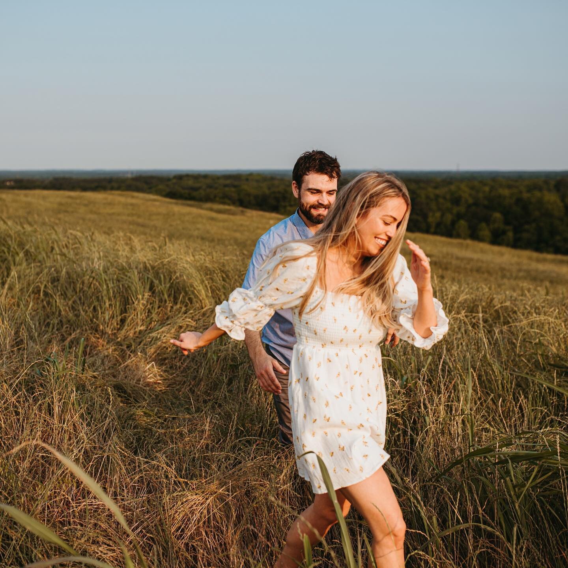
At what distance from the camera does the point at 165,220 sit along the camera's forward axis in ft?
68.6

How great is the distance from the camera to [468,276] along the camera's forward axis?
1383 centimetres

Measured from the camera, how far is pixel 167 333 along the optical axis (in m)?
4.31

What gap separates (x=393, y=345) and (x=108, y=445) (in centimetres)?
143

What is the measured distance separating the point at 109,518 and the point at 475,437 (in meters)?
1.62

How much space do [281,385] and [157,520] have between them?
88cm

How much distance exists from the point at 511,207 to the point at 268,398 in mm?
50773

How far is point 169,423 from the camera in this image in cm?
306

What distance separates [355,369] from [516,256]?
24791 millimetres

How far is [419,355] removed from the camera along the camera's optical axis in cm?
356

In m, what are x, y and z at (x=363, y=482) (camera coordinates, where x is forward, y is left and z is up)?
(1.65, -0.24, -0.59)

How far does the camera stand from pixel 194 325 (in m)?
4.55

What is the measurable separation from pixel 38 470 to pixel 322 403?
4.63 feet

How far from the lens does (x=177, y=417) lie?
127 inches

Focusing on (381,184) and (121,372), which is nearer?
(381,184)

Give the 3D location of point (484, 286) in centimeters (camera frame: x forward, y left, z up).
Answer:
(685, -246, -4)

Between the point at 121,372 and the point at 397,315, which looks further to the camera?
the point at 121,372

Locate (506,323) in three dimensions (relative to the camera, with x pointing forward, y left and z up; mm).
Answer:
(5055, -2021, -360)

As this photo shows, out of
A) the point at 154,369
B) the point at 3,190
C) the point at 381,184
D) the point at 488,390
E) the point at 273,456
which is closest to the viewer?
the point at 381,184

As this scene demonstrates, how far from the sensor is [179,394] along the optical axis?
3.60 m

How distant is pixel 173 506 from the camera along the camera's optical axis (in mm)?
2236

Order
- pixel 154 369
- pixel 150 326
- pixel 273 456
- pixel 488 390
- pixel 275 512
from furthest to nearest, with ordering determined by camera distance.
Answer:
pixel 150 326 > pixel 154 369 > pixel 488 390 > pixel 273 456 > pixel 275 512

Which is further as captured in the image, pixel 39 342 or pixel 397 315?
pixel 39 342
